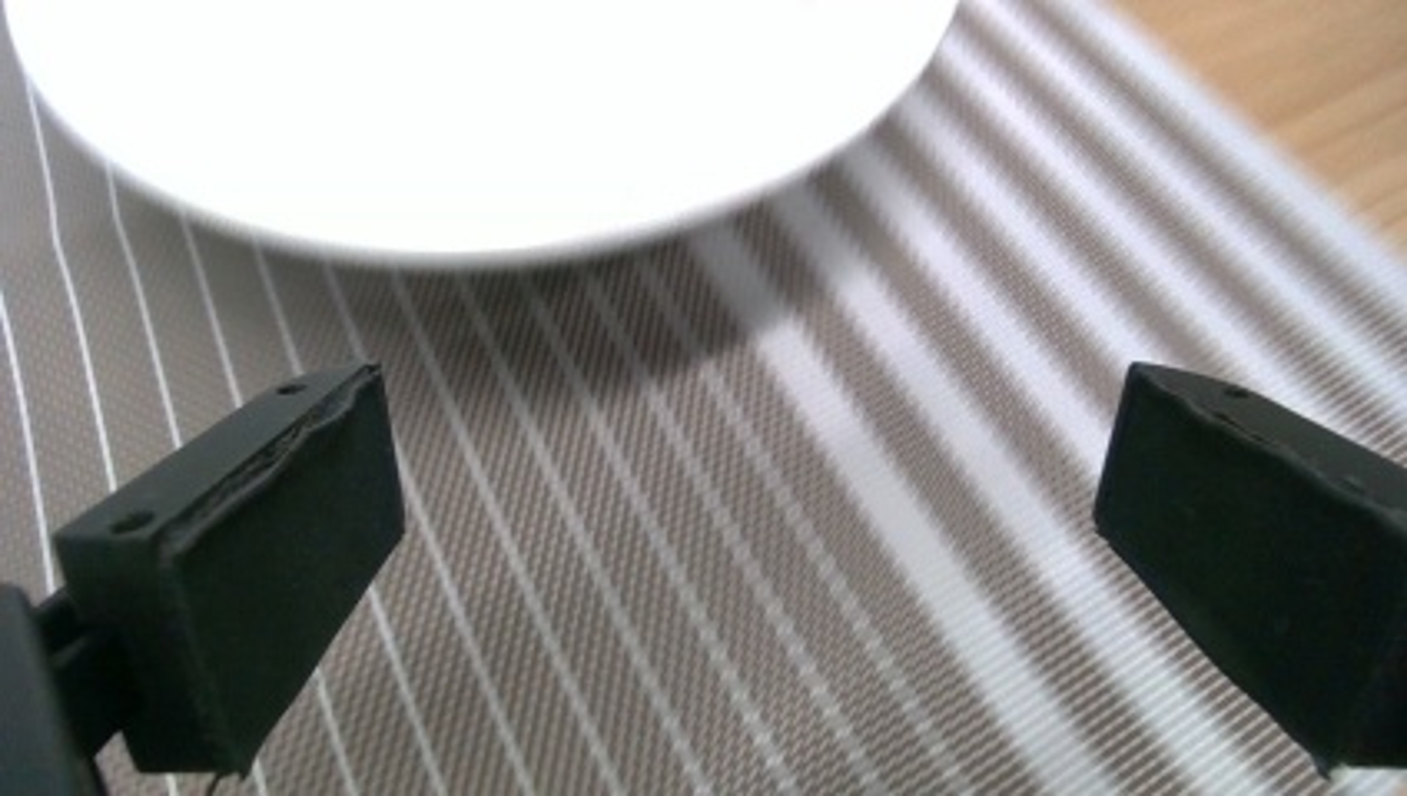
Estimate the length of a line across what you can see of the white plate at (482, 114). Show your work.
Actual size ≈ 14.6 cm
Edge pixels: (71, 134), (857, 134)
Size in pixels = 857 − 71 = 786 px
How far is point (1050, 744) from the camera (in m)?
0.12
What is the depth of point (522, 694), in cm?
12.6
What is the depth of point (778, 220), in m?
0.17
